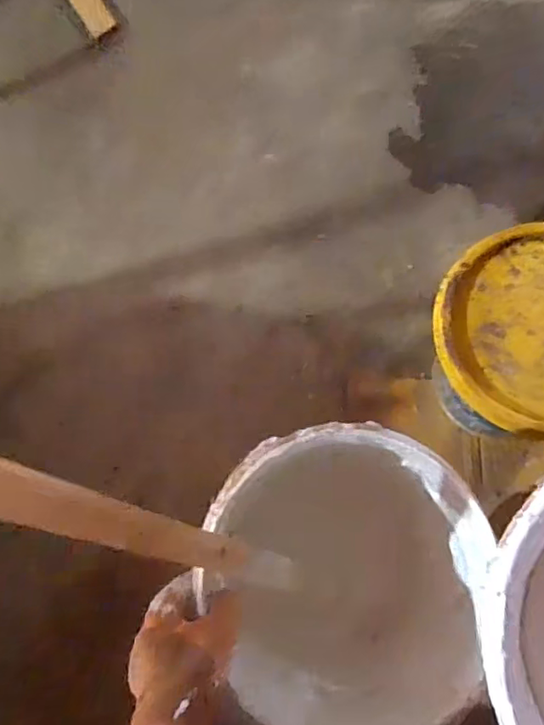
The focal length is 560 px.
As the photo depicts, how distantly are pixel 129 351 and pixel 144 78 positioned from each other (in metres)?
0.61

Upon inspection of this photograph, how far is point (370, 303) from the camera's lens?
3.721 ft

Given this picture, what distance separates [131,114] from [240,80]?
0.25 m

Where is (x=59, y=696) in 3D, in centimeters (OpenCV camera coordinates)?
(-45.4, 71.5, 119.1)

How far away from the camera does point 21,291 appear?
1196 mm

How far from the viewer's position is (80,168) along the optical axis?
4.182 ft

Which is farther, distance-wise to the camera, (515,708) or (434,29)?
(434,29)

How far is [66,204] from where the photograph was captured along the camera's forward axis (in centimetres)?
125.6

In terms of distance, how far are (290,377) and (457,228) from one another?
45.7 cm

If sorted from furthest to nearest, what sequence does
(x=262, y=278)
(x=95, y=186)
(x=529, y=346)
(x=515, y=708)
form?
(x=95, y=186), (x=262, y=278), (x=529, y=346), (x=515, y=708)

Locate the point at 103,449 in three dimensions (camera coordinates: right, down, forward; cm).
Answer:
(-33.7, 17.5, 113.3)

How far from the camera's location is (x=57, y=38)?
1319mm

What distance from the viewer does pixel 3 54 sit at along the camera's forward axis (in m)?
1.33

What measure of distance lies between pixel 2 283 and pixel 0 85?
18.84 inches

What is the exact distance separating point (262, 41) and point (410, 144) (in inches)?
14.95

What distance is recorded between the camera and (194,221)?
118.6cm

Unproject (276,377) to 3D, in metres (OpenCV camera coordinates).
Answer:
(0.011, 0.032, 1.128)

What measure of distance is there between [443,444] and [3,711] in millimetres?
1013

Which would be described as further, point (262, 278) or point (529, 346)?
point (262, 278)

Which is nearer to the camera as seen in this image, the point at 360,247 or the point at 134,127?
the point at 360,247

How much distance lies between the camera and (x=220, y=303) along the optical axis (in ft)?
3.75

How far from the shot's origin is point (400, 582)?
655mm

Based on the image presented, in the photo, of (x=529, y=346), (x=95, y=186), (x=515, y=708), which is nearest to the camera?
(x=515, y=708)
